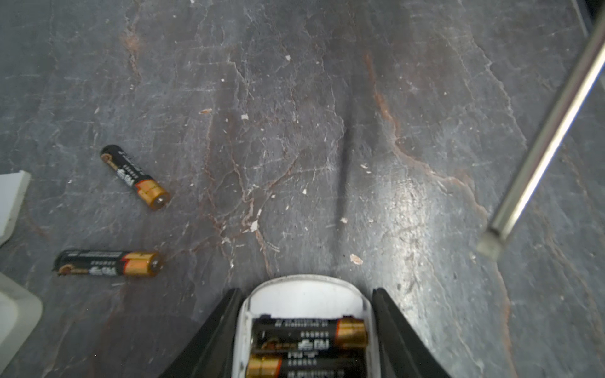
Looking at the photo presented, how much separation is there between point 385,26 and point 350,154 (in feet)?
0.35

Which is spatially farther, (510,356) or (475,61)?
(475,61)

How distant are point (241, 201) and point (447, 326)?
115 mm

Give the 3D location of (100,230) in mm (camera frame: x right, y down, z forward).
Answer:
(-106, 23, 109)

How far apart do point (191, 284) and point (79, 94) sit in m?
0.14

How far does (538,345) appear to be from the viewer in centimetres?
9.6

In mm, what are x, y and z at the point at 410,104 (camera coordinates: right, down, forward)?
(67, -48, 138)

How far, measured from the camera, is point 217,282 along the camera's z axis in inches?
4.02

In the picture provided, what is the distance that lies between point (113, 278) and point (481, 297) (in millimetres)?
178

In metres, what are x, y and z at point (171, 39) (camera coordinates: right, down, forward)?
(-0.098, -0.097, 0.153)

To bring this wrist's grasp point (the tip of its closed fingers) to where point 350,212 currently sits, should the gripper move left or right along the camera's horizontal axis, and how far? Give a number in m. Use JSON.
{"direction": "right", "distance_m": 0.025}

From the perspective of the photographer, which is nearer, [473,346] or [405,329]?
[405,329]

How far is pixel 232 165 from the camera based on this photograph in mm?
122

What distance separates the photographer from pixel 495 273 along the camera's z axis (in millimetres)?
106

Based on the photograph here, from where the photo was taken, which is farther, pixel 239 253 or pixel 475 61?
pixel 475 61

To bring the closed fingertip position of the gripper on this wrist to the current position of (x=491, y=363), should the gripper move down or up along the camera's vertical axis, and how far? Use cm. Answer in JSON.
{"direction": "down", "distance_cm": 2.4}

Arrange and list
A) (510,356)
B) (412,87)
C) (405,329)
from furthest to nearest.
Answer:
1. (412,87)
2. (510,356)
3. (405,329)

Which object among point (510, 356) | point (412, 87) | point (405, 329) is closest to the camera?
point (405, 329)

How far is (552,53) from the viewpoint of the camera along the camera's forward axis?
0.15m

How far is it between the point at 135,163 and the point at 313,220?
0.349ft

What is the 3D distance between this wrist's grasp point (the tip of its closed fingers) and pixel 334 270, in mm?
21

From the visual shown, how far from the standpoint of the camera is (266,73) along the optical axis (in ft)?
0.47

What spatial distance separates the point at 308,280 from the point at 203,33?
6.81 inches

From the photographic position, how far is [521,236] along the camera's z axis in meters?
0.11

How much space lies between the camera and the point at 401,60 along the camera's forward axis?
150 millimetres

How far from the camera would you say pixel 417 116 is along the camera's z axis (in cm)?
13.5

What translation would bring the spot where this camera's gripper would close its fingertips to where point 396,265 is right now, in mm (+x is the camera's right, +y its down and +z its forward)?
(46, -12, 12)
